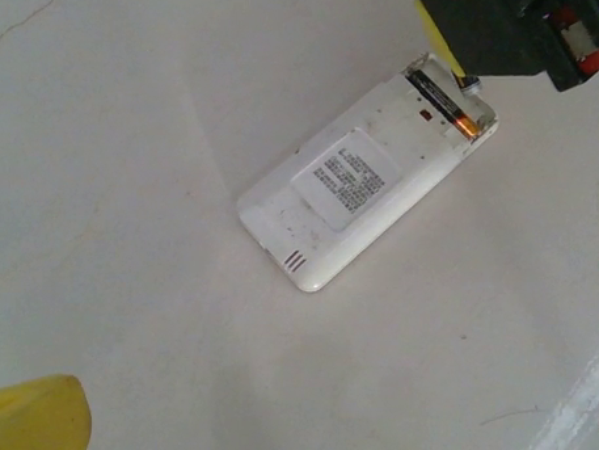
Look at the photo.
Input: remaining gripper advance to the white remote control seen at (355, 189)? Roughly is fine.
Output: 14 centimetres
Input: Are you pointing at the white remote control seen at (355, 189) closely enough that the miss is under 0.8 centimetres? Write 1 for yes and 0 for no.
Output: 0
